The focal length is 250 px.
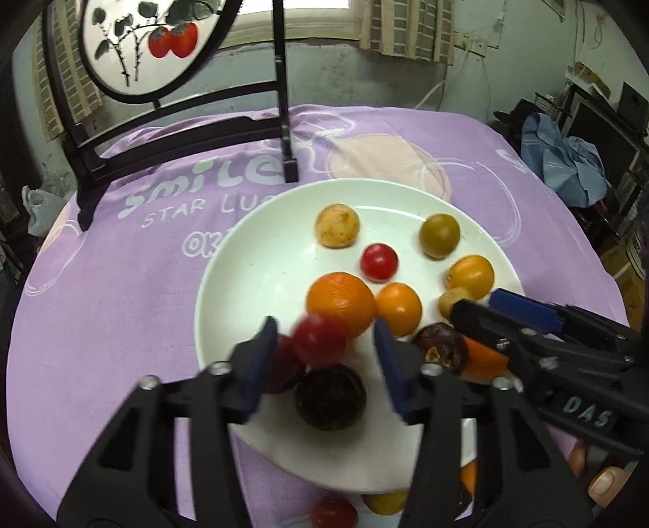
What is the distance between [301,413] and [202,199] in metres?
0.237

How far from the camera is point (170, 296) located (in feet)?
0.615

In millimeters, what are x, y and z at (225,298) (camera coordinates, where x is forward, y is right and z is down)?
(170, -72, 30)

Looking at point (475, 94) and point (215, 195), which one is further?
point (475, 94)

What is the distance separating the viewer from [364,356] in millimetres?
162

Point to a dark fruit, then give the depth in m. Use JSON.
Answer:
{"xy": [331, 396], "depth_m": 0.123}

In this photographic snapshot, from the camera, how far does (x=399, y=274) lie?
20.3cm

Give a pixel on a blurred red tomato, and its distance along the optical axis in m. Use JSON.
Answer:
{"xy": [319, 334], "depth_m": 0.119}

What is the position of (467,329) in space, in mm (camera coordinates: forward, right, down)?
(108, 73, 36)

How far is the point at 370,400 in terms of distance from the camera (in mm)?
142

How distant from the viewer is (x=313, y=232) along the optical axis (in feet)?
0.731

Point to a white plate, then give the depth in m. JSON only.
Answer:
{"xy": [243, 260], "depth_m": 0.191}

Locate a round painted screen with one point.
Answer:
[162, 41]

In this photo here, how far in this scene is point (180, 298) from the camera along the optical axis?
0.613 feet

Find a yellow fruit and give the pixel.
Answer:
[383, 502]

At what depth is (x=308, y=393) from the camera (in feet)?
0.407

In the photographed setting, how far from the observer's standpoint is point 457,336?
0.136 meters

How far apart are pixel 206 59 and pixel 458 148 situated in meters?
0.363

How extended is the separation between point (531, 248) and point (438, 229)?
14.5cm

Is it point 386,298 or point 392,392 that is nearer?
point 392,392

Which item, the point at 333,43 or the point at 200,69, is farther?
the point at 333,43

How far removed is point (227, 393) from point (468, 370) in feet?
0.488
